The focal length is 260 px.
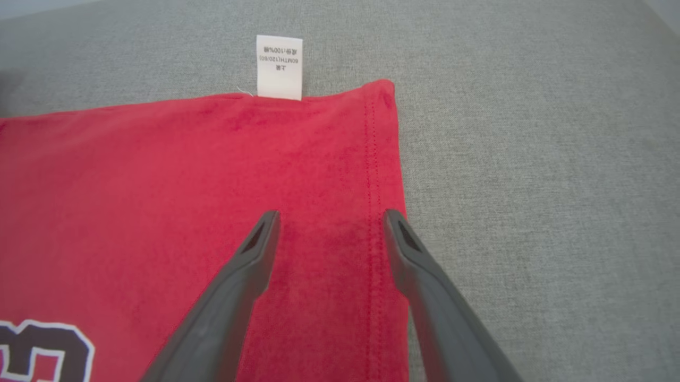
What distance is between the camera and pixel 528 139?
0.487 feet

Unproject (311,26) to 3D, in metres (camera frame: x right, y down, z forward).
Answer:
(-0.022, -0.137, 0.193)

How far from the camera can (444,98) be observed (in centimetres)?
16.1

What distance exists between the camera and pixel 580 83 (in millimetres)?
168

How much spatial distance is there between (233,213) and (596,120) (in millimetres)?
224

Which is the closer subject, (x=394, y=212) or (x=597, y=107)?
(x=394, y=212)

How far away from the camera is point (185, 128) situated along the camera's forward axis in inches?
6.21

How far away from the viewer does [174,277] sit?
0.417 feet

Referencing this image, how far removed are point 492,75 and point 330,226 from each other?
14.7 centimetres

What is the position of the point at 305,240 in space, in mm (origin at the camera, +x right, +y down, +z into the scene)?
(-18, 15, 133)

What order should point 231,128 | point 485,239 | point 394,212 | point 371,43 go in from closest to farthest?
1. point 394,212
2. point 485,239
3. point 231,128
4. point 371,43

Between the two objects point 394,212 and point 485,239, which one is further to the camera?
point 485,239

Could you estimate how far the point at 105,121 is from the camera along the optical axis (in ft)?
0.528

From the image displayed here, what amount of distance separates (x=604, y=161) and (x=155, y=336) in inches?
9.98

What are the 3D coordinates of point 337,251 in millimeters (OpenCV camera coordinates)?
(-1, 20, 130)

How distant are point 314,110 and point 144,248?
0.390ft

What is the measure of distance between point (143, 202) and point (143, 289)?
0.047 meters

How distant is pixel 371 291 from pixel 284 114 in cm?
11.2

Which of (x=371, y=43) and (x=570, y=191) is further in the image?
(x=371, y=43)

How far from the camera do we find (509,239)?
127 millimetres

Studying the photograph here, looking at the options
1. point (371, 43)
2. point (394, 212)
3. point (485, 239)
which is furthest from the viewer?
point (371, 43)

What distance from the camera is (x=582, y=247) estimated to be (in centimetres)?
12.5

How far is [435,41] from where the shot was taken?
0.601ft
